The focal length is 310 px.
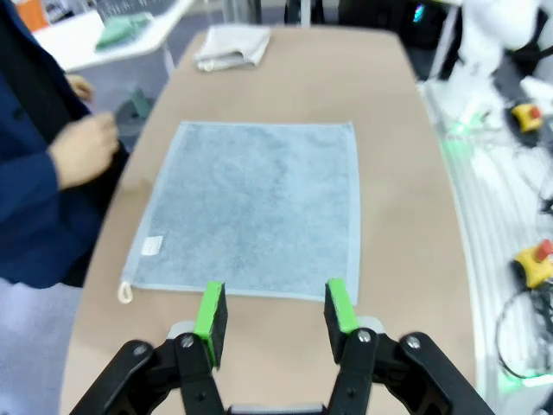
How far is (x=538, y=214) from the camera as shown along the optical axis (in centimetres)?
60.5

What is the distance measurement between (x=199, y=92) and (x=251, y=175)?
11.27 inches

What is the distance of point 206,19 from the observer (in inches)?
111.31

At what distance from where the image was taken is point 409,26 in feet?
6.11

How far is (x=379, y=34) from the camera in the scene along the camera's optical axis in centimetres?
78.2

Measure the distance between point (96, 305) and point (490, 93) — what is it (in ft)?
3.37

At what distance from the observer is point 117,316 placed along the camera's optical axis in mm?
405

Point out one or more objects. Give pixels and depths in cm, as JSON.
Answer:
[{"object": "pale blue towel", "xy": [259, 207], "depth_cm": 48.8}]

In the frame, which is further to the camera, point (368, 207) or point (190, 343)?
point (368, 207)

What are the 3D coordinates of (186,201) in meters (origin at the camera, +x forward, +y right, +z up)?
(0.503, -0.147, 0.019)

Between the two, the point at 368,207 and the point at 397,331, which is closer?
the point at 397,331

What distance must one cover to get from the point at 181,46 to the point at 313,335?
2881mm

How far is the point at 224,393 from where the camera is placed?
348 mm

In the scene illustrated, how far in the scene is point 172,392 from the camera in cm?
34.9

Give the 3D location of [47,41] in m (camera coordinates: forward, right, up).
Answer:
(1.081, -1.135, 0.855)

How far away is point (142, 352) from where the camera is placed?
0.09 m

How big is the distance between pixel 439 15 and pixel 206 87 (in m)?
2.08

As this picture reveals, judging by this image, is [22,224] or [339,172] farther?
[339,172]
